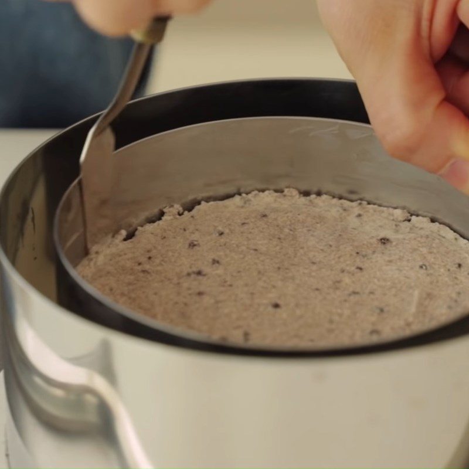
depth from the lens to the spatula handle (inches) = 16
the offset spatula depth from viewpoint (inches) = 20
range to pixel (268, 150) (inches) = 23
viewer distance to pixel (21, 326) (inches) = 17
